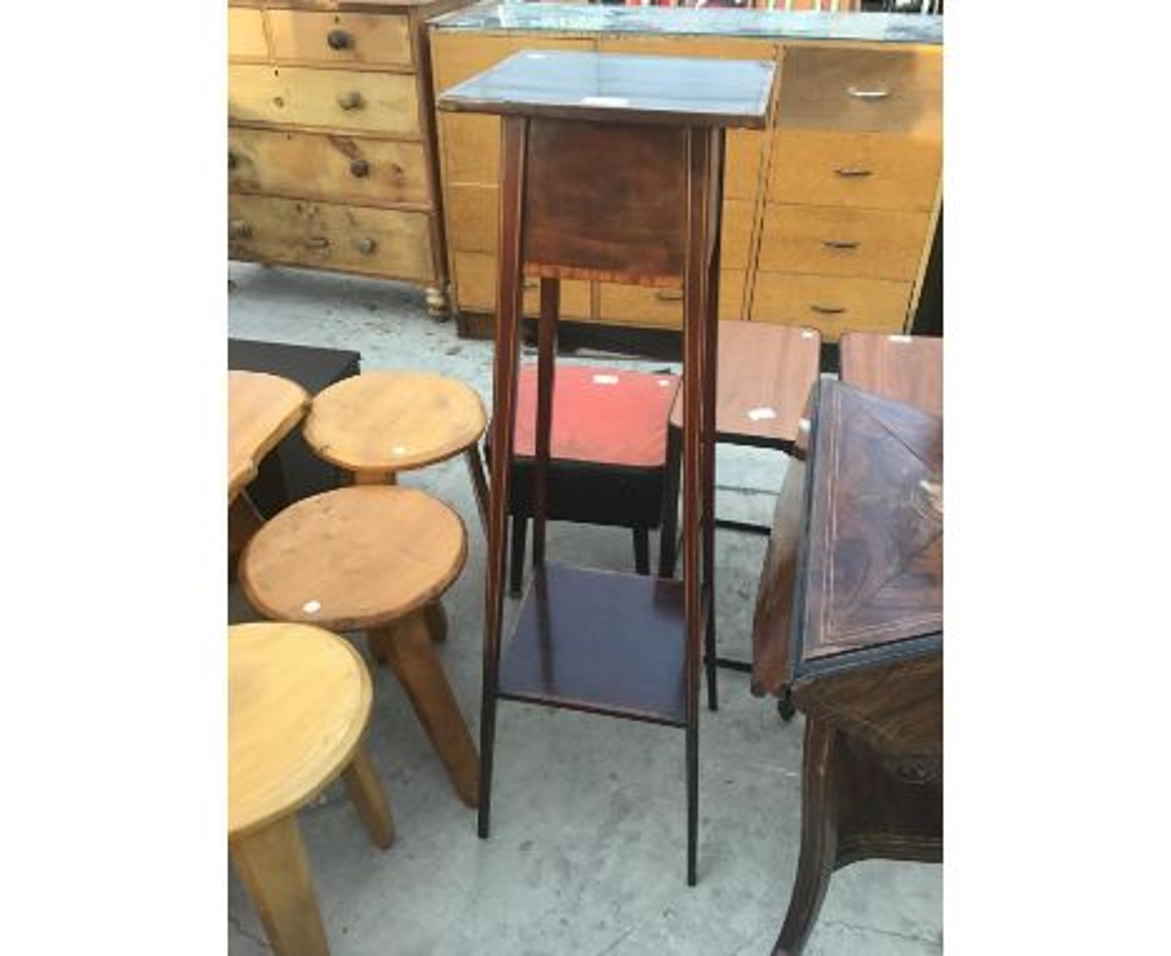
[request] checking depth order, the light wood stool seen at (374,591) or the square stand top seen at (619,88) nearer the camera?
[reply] the square stand top
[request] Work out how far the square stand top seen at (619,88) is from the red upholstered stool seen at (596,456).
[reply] 0.76 m
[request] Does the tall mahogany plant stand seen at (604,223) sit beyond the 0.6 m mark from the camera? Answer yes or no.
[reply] yes
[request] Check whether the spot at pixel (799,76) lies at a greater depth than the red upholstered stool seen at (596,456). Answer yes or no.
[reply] yes
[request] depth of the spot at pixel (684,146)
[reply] 1.14 m
